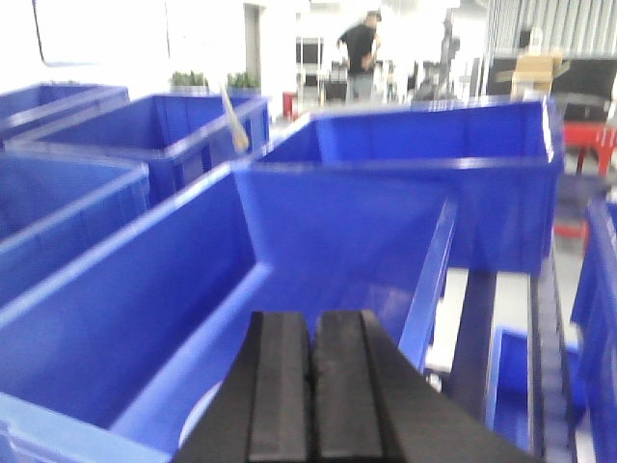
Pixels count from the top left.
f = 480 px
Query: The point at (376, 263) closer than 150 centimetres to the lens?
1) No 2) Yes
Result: 2) Yes
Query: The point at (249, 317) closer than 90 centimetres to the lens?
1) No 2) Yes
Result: 2) Yes
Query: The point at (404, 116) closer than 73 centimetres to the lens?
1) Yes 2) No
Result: 2) No
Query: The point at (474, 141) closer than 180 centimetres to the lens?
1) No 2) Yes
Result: 2) Yes
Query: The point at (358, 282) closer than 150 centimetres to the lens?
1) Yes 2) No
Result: 1) Yes
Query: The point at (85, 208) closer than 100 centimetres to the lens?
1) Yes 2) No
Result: 1) Yes
